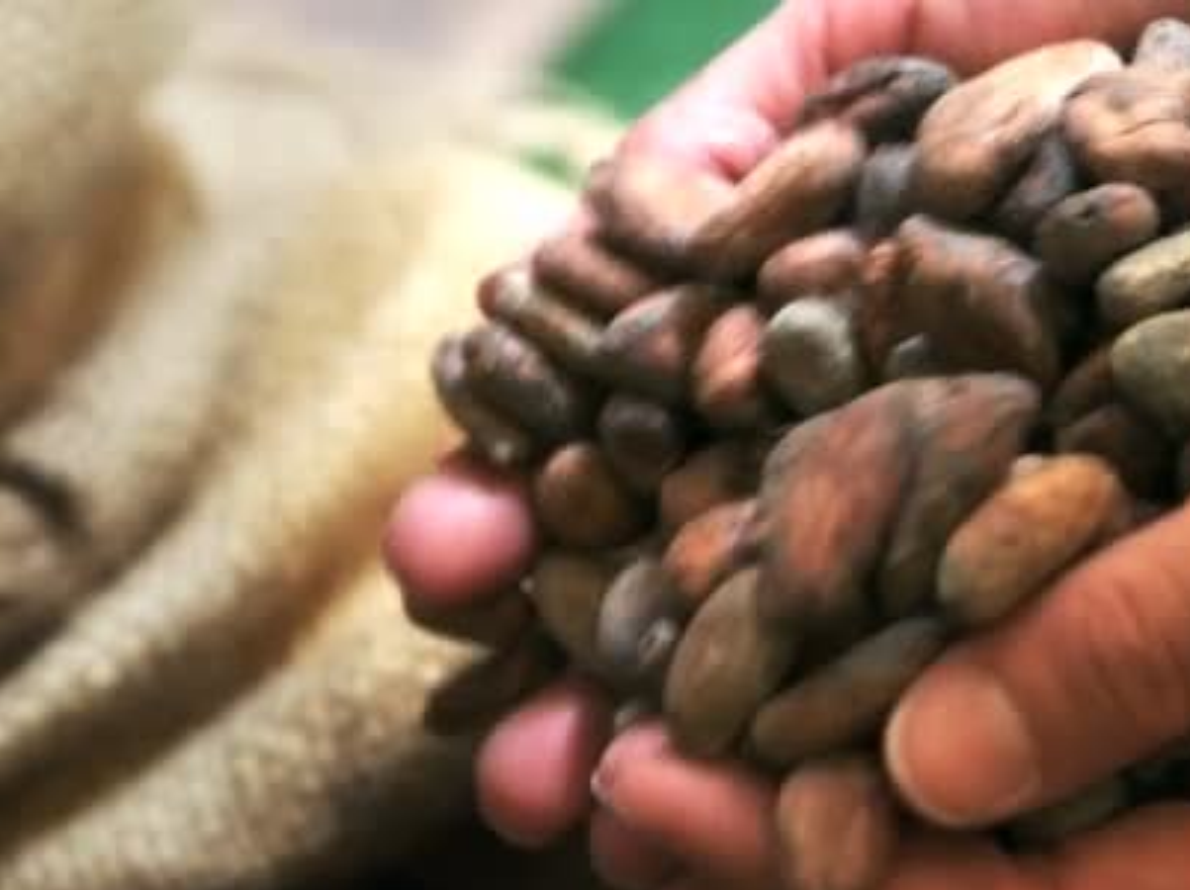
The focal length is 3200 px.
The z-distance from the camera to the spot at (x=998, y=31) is 36.4 cm.
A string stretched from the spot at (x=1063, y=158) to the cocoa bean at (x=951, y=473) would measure 4.0 cm.
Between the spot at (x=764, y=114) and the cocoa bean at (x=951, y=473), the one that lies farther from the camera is the spot at (x=764, y=114).
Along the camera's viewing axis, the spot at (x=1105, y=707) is 30.2 cm out.
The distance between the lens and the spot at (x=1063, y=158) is 32.5 cm.
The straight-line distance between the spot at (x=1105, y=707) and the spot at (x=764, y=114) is 10.1 cm.
